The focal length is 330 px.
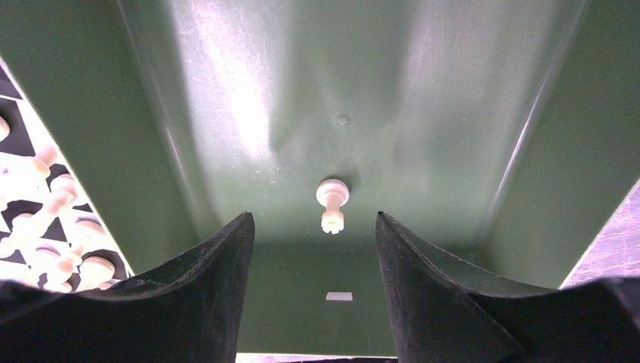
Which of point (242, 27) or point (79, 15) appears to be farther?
point (242, 27)

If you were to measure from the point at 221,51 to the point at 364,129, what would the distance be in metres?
0.073

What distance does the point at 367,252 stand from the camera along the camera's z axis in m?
0.210

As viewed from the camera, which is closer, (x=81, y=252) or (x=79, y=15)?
(x=79, y=15)

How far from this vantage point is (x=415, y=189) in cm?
17.8

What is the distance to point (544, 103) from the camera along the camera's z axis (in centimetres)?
14.1

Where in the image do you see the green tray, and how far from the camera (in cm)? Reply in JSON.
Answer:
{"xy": [423, 91], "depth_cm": 14.4}

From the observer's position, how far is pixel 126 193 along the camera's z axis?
131mm

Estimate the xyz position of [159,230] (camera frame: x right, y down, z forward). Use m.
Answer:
(-0.077, 0.023, 0.157)

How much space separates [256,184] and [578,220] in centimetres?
14.6

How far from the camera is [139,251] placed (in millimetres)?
141

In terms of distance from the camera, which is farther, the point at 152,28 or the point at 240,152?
the point at 240,152

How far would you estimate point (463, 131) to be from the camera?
155mm

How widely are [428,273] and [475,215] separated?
4.94 inches

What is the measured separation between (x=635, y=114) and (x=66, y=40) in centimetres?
17.7

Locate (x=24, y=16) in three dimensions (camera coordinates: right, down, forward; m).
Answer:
(-0.079, -0.045, 0.087)

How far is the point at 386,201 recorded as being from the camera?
7.25 inches

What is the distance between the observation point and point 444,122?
6.02 inches
